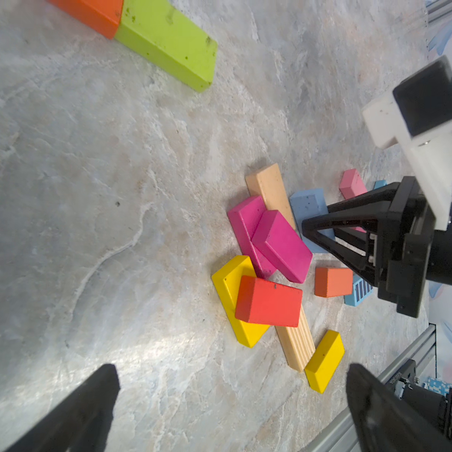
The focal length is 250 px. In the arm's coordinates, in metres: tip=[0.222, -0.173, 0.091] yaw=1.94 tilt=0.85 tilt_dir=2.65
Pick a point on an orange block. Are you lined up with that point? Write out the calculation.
Orange block: at (332, 281)
Spot straight below the gripper: (148, 322)
Error right in the image ≈ 0.199 m
Error up in the image ≈ 0.004 m
Image right, in the arm's axes = (cos(yaw), sin(yaw)) = (cos(1.94), sin(1.94)) = (-0.361, 0.933)
Image up, in the arm's axes = (-sin(yaw), cos(yaw)) = (-0.933, -0.361)
Move = error right · image right + error up · image up = 0.199 · (-0.361, 0.933) + 0.004 · (-0.933, -0.361) = (-0.076, 0.184) m
Goal = tip + move = (0.222, -0.173) + (-0.076, 0.184) = (0.146, 0.011) m
Distance to move = √((-0.076)² + 0.184²) = 0.199 m
Lined up (within 0.02 m)? 0.199 ≥ 0.02, so no
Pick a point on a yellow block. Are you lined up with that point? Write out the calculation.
Yellow block: at (327, 356)
Spot straight below the gripper: (148, 322)
Error right in the image ≈ 0.191 m
Error up in the image ≈ -0.070 m
Image right, in the arm's axes = (cos(yaw), sin(yaw)) = (cos(1.94), sin(1.94)) = (-0.361, 0.933)
Image up, in the arm's axes = (-sin(yaw), cos(yaw)) = (-0.933, -0.361)
Move = error right · image right + error up · image up = 0.191 · (-0.361, 0.933) + (-0.070) · (-0.933, -0.361) = (-0.004, 0.203) m
Goal = tip + move = (0.222, -0.173) + (-0.004, 0.203) = (0.218, 0.030) m
Distance to move = √((-0.004)² + 0.203²) = 0.203 m
Lined up (within 0.02 m)? 0.203 ≥ 0.02, so no
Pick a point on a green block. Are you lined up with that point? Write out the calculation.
Green block: at (156, 32)
Spot straight below the gripper: (148, 322)
Error right in the image ≈ -0.003 m
Error up in the image ≈ 0.160 m
Image right, in the arm's axes = (cos(yaw), sin(yaw)) = (cos(1.94), sin(1.94)) = (-0.361, 0.933)
Image up, in the arm's axes = (-sin(yaw), cos(yaw)) = (-0.933, -0.361)
Move = error right · image right + error up · image up = -0.003 · (-0.361, 0.933) + 0.160 · (-0.933, -0.361) = (-0.148, -0.061) m
Goal = tip + move = (0.222, -0.173) + (-0.148, -0.061) = (0.074, -0.234) m
Distance to move = √((-0.148)² + (-0.061)²) = 0.160 m
Lined up (within 0.02 m)? 0.160 ≥ 0.02, so no
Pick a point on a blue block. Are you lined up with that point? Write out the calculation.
Blue block: at (307, 201)
Spot straight below the gripper: (148, 322)
Error right in the image ≈ 0.147 m
Error up in the image ≈ 0.080 m
Image right, in the arm's axes = (cos(yaw), sin(yaw)) = (cos(1.94), sin(1.94)) = (-0.361, 0.933)
Image up, in the arm's axes = (-sin(yaw), cos(yaw)) = (-0.933, -0.361)
Move = error right · image right + error up · image up = 0.147 · (-0.361, 0.933) + 0.080 · (-0.933, -0.361) = (-0.128, 0.108) m
Goal = tip + move = (0.222, -0.173) + (-0.128, 0.108) = (0.094, -0.065) m
Distance to move = √((-0.128)² + 0.108²) = 0.167 m
Lined up (within 0.02 m)? 0.167 ≥ 0.02, so no
